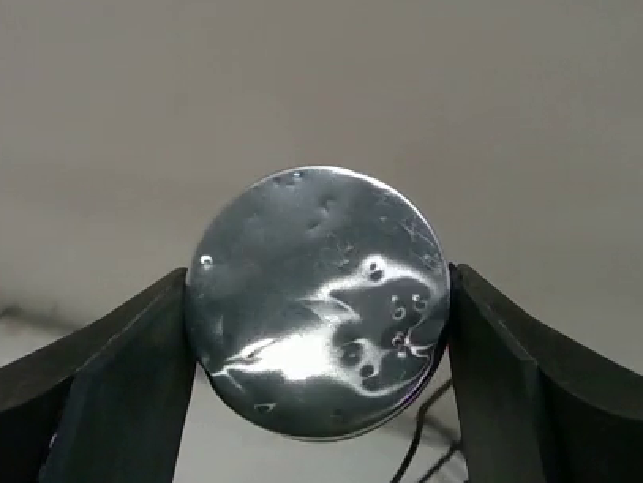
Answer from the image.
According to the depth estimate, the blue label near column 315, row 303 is 13cm from the camera.
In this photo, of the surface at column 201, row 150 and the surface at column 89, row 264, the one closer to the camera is the surface at column 201, row 150.
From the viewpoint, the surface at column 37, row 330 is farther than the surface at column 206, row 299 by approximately 73cm.
